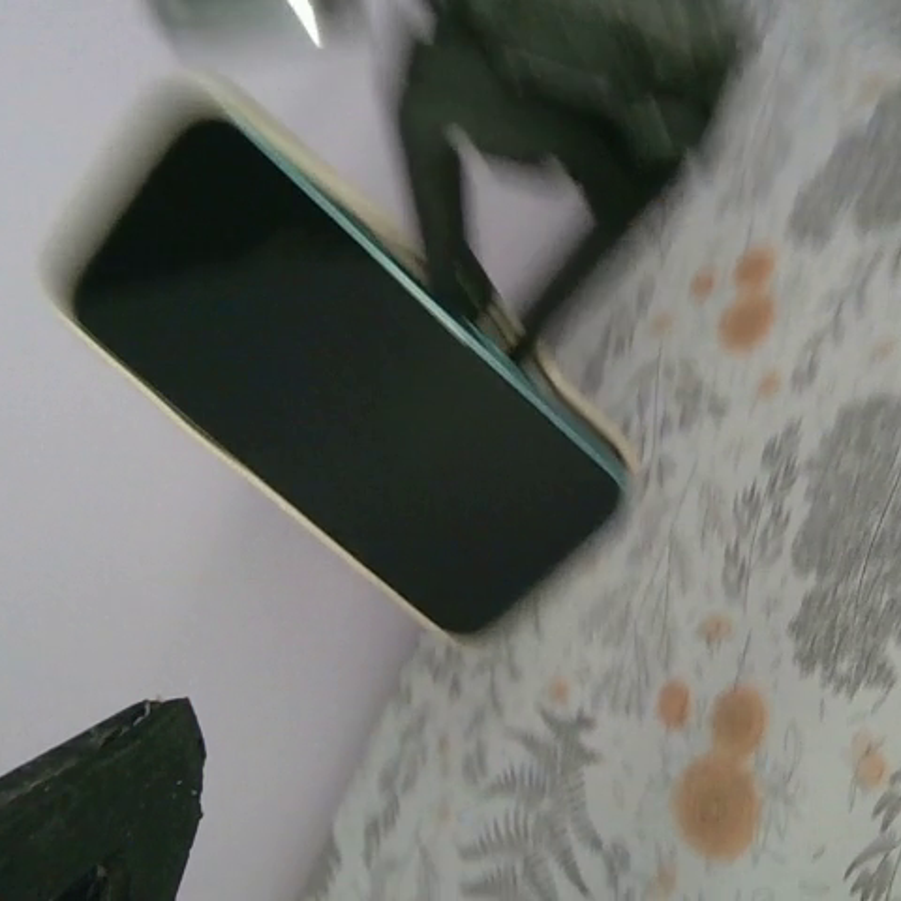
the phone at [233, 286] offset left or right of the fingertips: 0.09 m left
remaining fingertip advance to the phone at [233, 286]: 0.12 m
